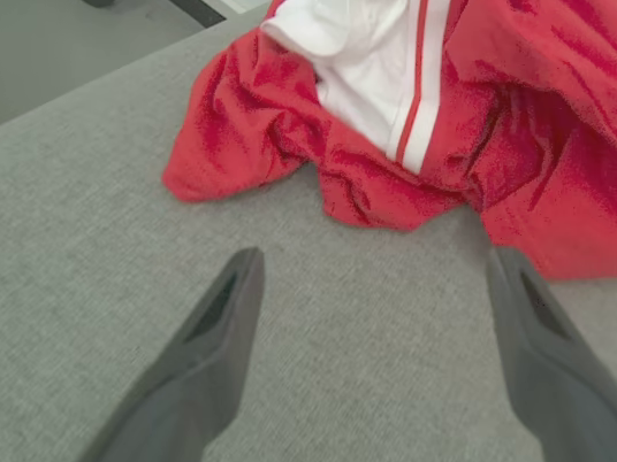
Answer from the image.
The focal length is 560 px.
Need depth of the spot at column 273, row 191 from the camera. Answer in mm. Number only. 273
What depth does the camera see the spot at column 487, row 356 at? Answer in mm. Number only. 237
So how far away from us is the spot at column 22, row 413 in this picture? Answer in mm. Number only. 197
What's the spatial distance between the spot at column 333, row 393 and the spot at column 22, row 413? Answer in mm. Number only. 109
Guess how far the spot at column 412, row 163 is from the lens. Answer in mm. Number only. 251
